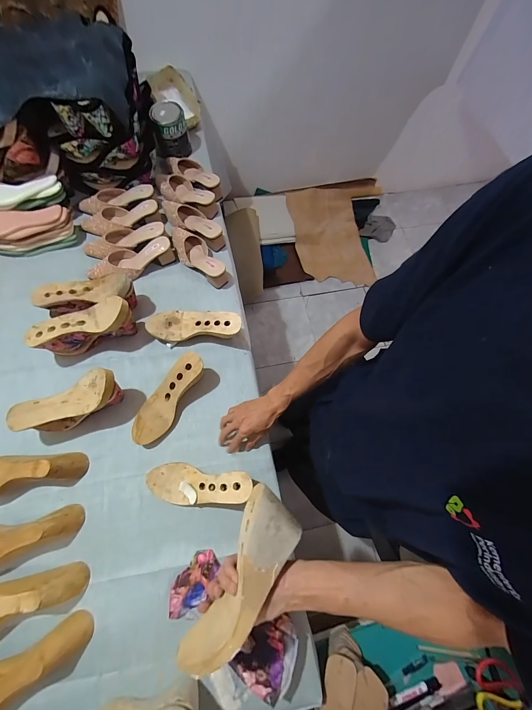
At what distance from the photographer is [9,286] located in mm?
800

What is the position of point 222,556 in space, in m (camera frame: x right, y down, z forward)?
(-0.093, 0.428, 0.576)

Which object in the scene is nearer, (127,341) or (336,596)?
(336,596)

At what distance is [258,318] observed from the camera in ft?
5.486

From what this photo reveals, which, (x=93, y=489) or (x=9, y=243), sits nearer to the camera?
(x=93, y=489)

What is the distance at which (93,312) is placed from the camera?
0.678 metres

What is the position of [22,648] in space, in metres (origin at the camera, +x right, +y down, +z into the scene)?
(-0.479, 0.576, 0.525)

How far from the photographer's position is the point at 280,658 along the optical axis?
49.0 centimetres

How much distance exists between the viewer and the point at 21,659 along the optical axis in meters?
0.484

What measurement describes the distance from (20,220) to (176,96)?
0.787 m

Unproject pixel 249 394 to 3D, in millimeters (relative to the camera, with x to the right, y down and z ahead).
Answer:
(-44, 104, 715)

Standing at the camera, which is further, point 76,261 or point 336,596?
point 76,261

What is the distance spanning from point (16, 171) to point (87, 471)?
901 mm

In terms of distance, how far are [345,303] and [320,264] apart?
318mm

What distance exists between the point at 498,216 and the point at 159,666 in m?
0.863

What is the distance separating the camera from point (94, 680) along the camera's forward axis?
0.512 m

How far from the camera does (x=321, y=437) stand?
1.861 ft

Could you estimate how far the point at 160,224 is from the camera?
82.1 centimetres

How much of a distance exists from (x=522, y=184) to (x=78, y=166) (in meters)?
1.103

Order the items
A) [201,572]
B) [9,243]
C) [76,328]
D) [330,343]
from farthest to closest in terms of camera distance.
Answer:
[9,243] > [76,328] > [201,572] > [330,343]

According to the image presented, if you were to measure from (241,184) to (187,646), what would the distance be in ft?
7.109

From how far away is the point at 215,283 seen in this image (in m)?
0.825

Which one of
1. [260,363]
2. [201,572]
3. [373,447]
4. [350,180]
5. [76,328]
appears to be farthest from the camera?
[350,180]
